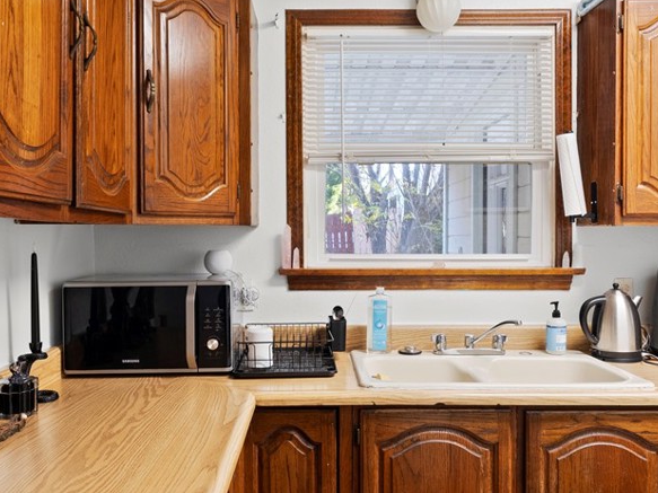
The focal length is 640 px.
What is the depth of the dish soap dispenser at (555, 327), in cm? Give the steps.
Edges: (557, 300), (555, 354)
True size ≈ 18.4 cm
Size in pixels = sqrt((557 - 555)^2 + (354 - 300)^2) = 54 px
Distance from the camera = focal length * true size / size in pixels = 640 * 18.4 / 54 = 218.1 cm
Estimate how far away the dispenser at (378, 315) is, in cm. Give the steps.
Edges: (380, 287), (378, 352)
True size ≈ 23.8 cm
Size in pixels = sqrt((380 - 378)^2 + (352 - 287)^2) = 65 px
Distance from the camera = focal length * true size / size in pixels = 640 * 23.8 / 65 = 234.3 cm
